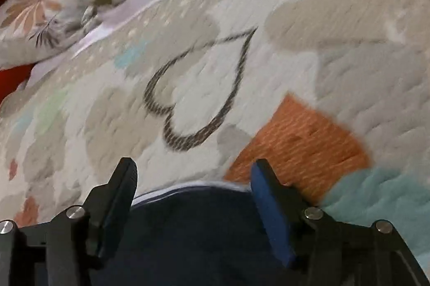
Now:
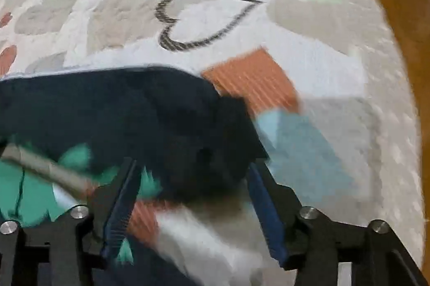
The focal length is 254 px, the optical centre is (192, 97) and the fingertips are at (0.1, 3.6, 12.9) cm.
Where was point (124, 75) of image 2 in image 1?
[151, 221]
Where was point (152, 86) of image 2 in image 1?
[182, 222]
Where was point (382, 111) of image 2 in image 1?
out of view
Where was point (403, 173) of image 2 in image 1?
out of view
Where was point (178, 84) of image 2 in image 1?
[210, 204]
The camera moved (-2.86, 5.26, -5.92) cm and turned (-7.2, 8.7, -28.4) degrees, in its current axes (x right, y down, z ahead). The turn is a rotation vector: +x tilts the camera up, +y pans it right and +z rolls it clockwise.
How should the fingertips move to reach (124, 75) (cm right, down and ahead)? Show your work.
In image 1: (151, 221)
Lens distortion: too large to triangulate
Depth ≈ 23.7 cm
Right of the camera ≈ -6.5 cm
Down from the camera ≈ -2.1 cm
From the fingertips = (right, down, depth) - fingertips = (-6.5, -2.1, 23.7) - (0.1, 3.6, 12.9) = (-6.6, -5.7, 10.8) cm
Between the fingers? no
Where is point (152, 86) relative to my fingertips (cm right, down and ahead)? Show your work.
In image 1: (182, 222)
Lens distortion: too large to triangulate
Depth ≈ 22.0 cm
Right of the camera = (x - centre x) × depth / focal length = (152 - 192) × 22.0 / 254 = -3.5 cm
Down from the camera = (y - centre y) × depth / focal length = (86 - 97) × 22.0 / 254 = -1.0 cm
From the fingertips = (right, down, depth) - fingertips = (-3.5, -1.0, 22.0) - (0.1, 3.6, 12.9) = (-3.6, -4.6, 9.1) cm
Between the fingers? no
